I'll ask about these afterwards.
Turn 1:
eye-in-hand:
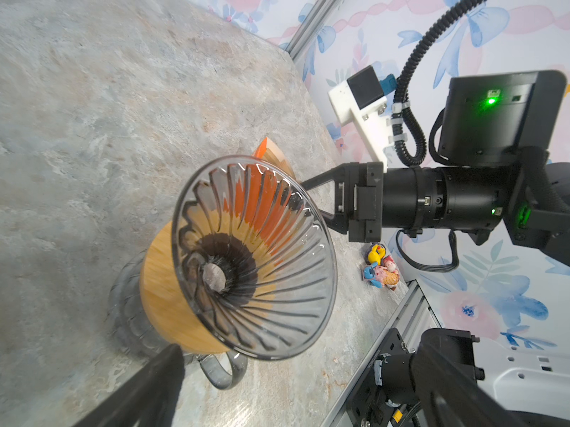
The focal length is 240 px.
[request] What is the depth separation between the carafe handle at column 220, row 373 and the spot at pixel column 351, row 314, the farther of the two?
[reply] 19.0 centimetres
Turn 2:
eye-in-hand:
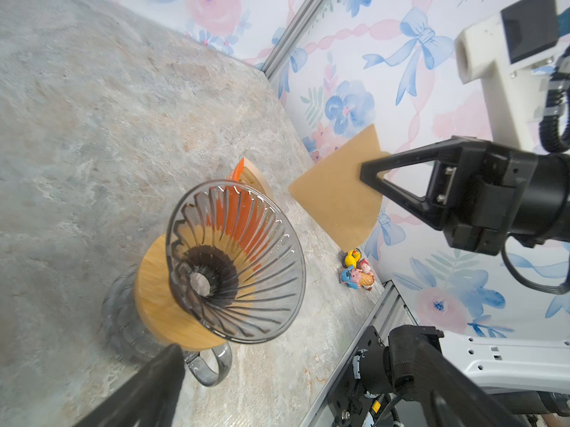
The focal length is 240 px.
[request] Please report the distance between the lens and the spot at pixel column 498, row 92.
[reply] 15.3 centimetres
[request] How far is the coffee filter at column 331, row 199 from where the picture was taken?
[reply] 24.2 centimetres
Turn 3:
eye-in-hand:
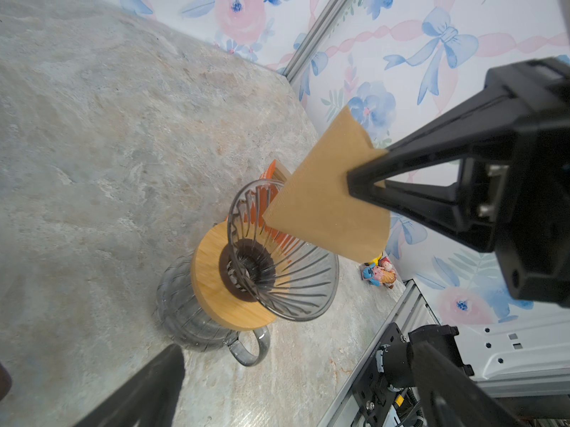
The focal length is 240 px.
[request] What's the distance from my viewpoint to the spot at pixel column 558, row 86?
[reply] 9.1 centimetres
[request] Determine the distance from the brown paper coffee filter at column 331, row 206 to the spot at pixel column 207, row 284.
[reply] 12.0 centimetres
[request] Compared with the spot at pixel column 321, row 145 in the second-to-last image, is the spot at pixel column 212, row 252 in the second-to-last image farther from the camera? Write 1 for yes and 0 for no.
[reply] 0
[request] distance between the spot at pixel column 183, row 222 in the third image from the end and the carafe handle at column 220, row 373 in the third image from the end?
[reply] 17.0 centimetres
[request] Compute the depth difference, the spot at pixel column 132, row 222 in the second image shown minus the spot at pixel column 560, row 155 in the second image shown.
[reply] 14.7 centimetres
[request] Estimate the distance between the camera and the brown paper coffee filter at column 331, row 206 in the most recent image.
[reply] 16.0 centimetres
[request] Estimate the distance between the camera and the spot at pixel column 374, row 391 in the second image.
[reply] 38.7 centimetres
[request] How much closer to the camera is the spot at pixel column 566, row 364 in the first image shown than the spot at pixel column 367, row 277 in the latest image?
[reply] 27.6 centimetres
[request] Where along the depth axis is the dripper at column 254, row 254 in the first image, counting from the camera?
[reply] 20.2 centimetres
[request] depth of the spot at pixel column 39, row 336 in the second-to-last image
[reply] 21.3 centimetres
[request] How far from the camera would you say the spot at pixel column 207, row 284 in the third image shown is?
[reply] 20.2 centimetres
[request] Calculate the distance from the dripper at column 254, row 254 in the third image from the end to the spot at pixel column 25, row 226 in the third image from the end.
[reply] 19.2 centimetres
